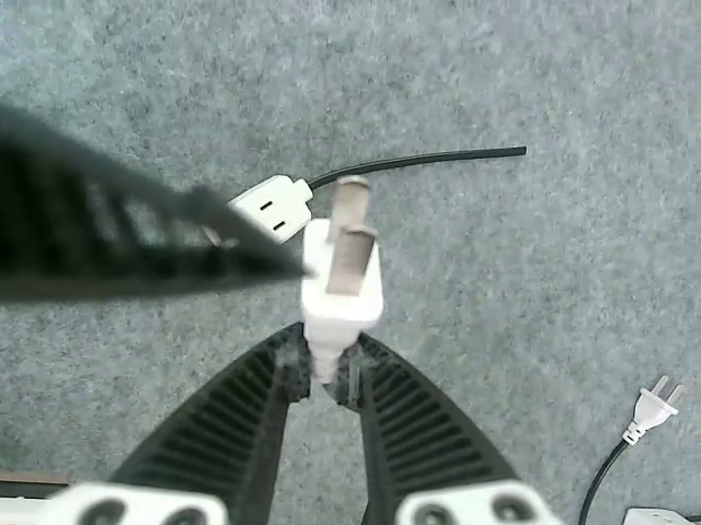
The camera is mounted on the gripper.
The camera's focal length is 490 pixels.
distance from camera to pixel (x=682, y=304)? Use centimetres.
About 34.8 cm.
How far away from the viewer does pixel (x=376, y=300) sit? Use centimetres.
About 10.1 cm.
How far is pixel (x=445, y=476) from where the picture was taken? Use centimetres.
About 8.2 cm.
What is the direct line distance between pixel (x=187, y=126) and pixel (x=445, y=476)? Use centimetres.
About 21.9 cm.
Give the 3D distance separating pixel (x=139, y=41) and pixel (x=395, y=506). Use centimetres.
About 24.2 cm.
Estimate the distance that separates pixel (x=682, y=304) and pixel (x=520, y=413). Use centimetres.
About 14.2 cm.
